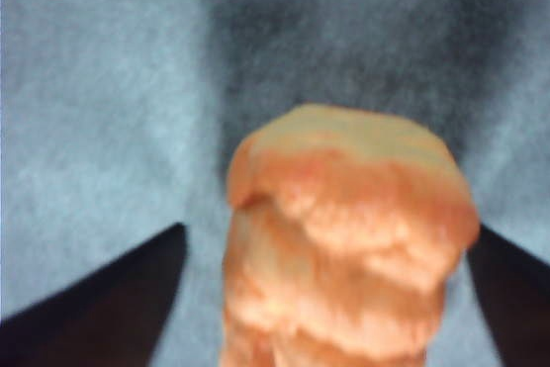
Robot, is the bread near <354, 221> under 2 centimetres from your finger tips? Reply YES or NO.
NO
